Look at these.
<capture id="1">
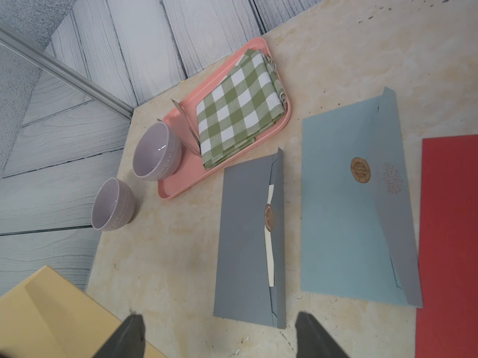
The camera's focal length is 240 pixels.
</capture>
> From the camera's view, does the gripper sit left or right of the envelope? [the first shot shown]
left
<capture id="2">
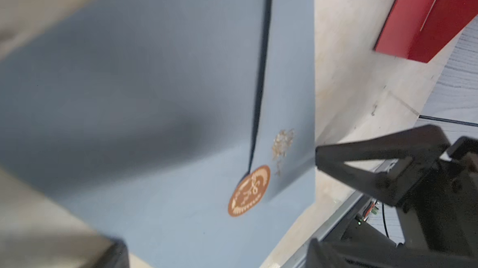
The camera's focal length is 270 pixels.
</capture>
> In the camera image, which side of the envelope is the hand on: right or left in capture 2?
right
